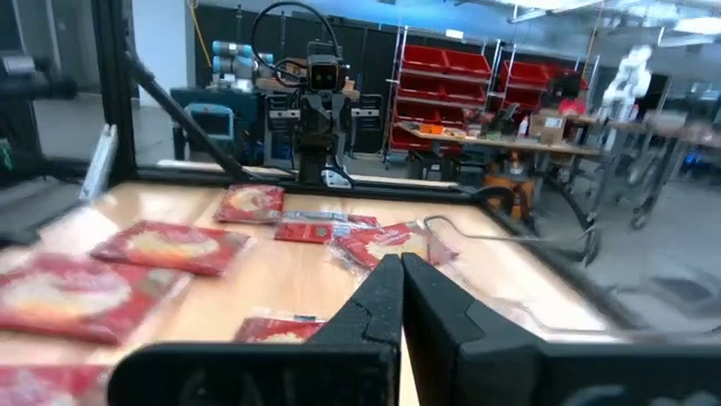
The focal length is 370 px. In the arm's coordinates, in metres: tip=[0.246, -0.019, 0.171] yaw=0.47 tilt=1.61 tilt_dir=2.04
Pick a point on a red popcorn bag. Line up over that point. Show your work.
Red popcorn bag: pixel (156, 244)
Spot straight below the gripper: below the picture
Offset right in the picture ≈ -0.254 m
Offset up in the picture ≈ 0.315 m
Picture right, in the arm's axes = (cos(yaw), sin(yaw)) = (cos(0.47), sin(0.47)) = (0.892, 0.453)
Picture up, in the arm's axes = (-sin(yaw), cos(yaw)) = (-0.453, 0.892)
Move = offset right · picture right + offset up · picture up = -0.254 · (0.892, 0.453) + 0.315 · (-0.453, 0.892) = (-0.369, 0.166) m
New position = tip + move = (0.246, -0.019) + (-0.369, 0.166) = (-0.123, 0.147) m
Length of the move = √((-0.369)² + 0.166²) = 0.405 m
Lined up already (within 0.02 m)? 0.405 ≥ 0.02, so no
